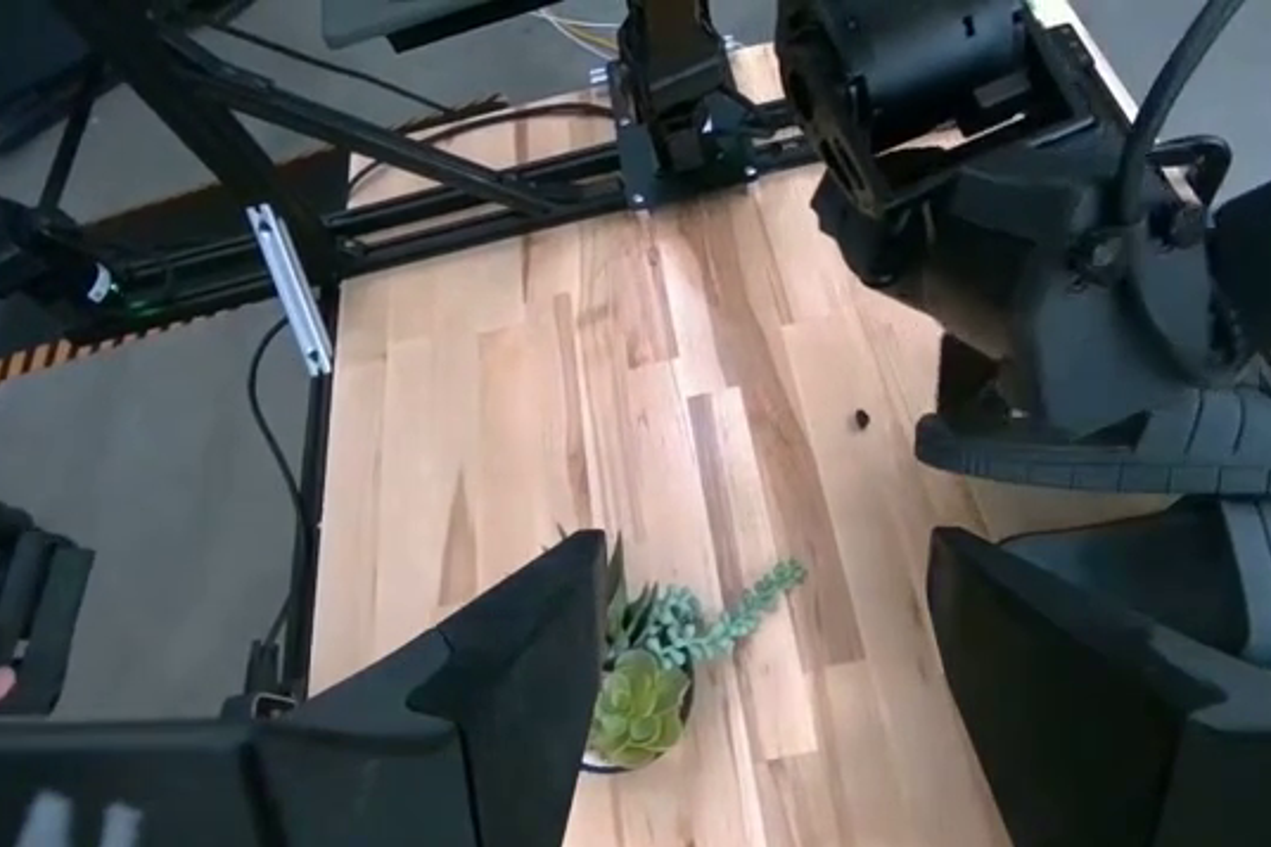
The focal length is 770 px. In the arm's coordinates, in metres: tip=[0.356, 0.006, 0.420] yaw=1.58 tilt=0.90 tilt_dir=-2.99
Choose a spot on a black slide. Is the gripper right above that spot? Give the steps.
Black slide: pixel (1146, 444)
Spot straight below the gripper: (845, 804)
Offset right in the picture ≈ 0.183 m
Offset up in the picture ≈ 0.166 m
Picture right, in the arm's axes = (cos(yaw), sin(yaw)) = (cos(1.58), sin(1.58)) = (-0.009, 1.000)
Picture up, in the arm's axes = (-sin(yaw), cos(yaw)) = (-1.000, -0.009)
Move = offset right × picture right + offset up × picture up = 0.183 × (-0.009, 1.000) + 0.166 × (-1.000, -0.009) = (-0.168, 0.182) m
New position = tip + move = (0.356, 0.006) + (-0.168, 0.182) = (0.188, 0.188) m
Length of the move = √((-0.168)² + 0.182²) = 0.248 m
Lined up (within 0.02 m)? 0.248 ≥ 0.02, so no
